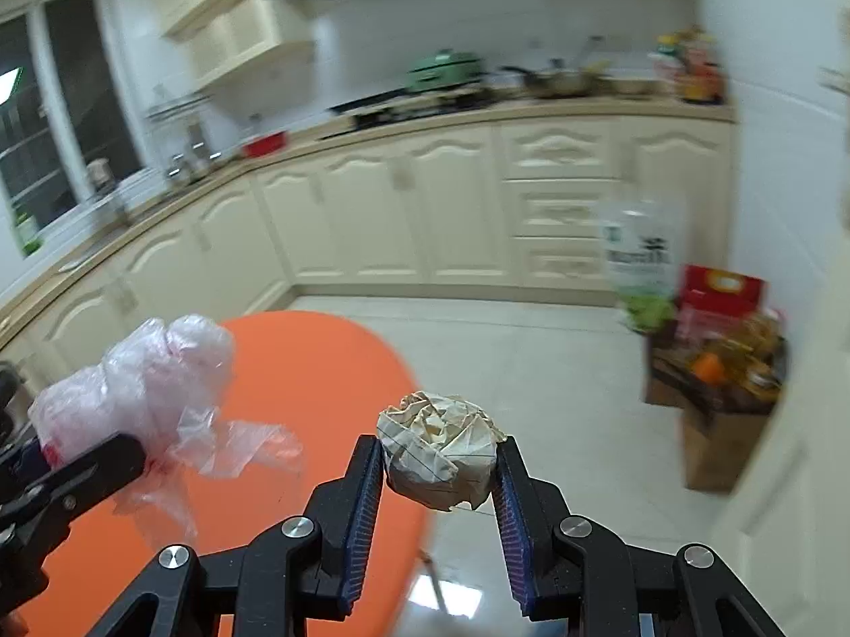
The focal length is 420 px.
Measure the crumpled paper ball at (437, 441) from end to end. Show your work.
True size ~ 3.1 cm
Edges: (422, 504), (448, 397)
Apparent size = sqrt((448 - 422)**2 + (504 - 397)**2) = 110 px
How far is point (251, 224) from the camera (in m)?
1.759
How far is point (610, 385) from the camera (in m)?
1.204
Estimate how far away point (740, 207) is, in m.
0.968
